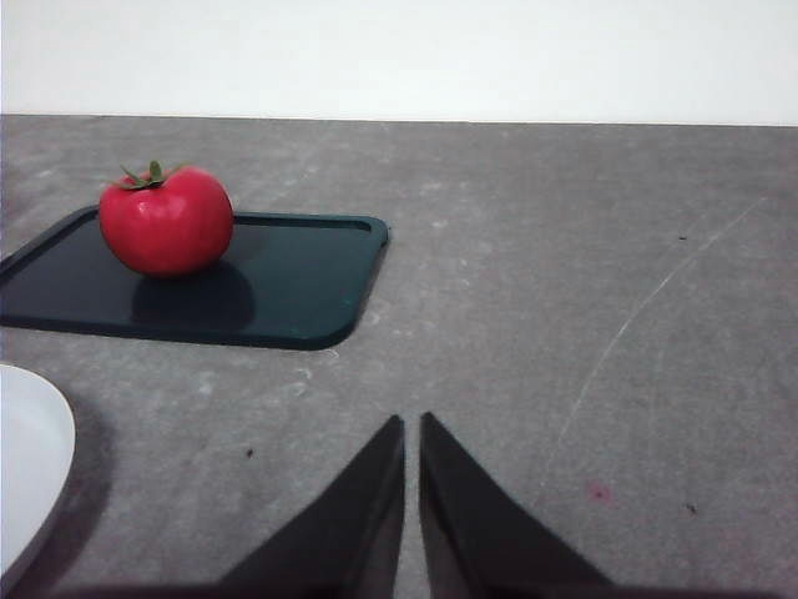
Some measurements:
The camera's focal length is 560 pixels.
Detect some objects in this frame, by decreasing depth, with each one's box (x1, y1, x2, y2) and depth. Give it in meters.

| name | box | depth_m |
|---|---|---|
| black tray | [0, 206, 388, 349] | 0.387 |
| red tomato | [99, 162, 233, 277] | 0.357 |
| white plate | [0, 364, 75, 594] | 0.274 |

